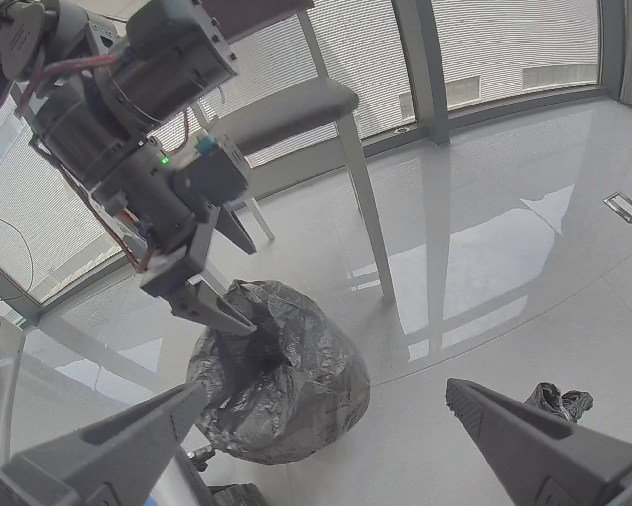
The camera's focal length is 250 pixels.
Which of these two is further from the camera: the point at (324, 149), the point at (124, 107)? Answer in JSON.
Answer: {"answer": "point at (324, 149)"}
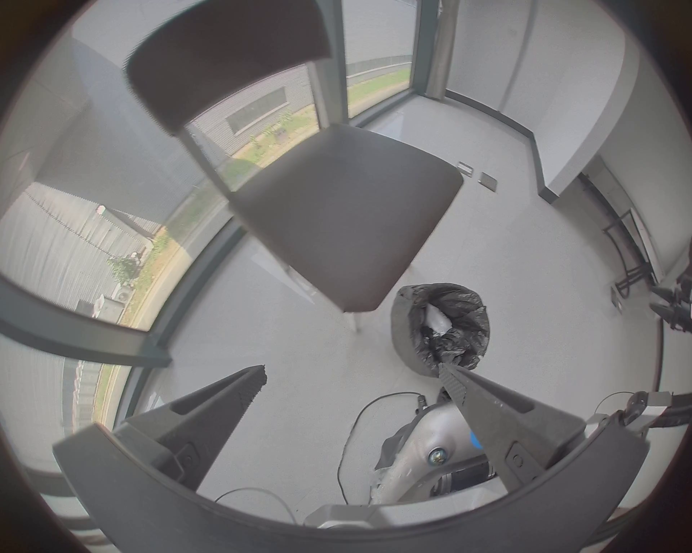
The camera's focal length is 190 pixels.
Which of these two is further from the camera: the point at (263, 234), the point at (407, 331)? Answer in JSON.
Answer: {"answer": "point at (407, 331)"}
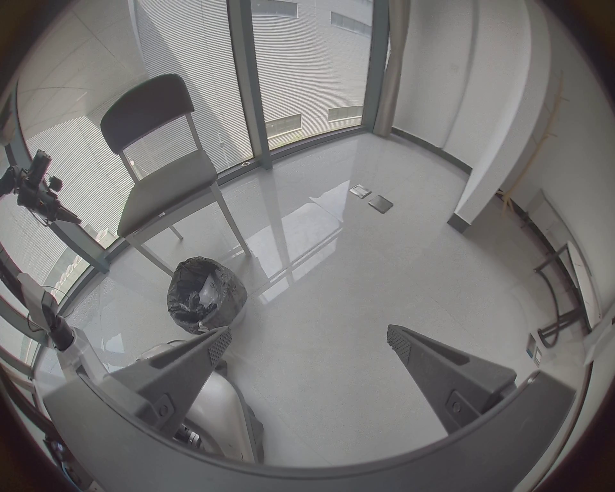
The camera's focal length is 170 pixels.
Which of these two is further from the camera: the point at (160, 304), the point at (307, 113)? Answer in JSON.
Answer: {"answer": "point at (307, 113)"}
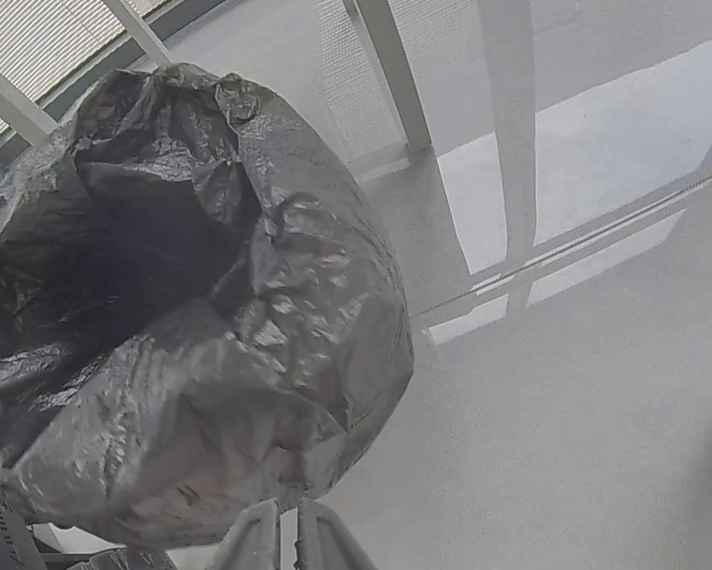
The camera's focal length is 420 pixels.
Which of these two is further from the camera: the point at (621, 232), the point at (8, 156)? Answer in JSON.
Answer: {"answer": "point at (8, 156)"}
